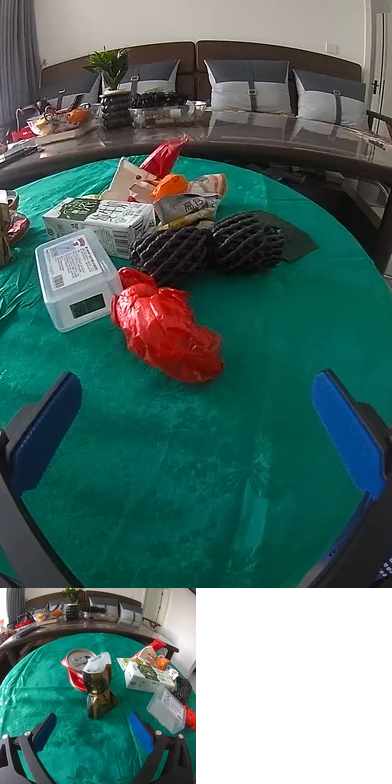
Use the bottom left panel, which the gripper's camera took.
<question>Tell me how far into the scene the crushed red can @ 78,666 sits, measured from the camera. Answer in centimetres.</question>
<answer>The crushed red can @ 78,666 lies at roughly 13.9 centimetres from the camera.</answer>
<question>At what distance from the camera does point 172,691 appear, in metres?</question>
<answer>The z-distance from the camera to point 172,691 is 0.174 metres.</answer>
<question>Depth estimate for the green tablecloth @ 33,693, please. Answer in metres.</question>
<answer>The range from the camera to the green tablecloth @ 33,693 is 0.146 metres.</answer>
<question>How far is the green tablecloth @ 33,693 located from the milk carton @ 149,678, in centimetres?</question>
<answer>Measured in 3D, the distance from the green tablecloth @ 33,693 to the milk carton @ 149,678 is 22.5 centimetres.</answer>
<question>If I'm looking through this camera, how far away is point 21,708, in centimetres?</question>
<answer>The distance from the camera to point 21,708 is 12.3 centimetres.</answer>
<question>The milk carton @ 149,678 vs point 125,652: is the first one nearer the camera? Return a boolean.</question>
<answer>true</answer>
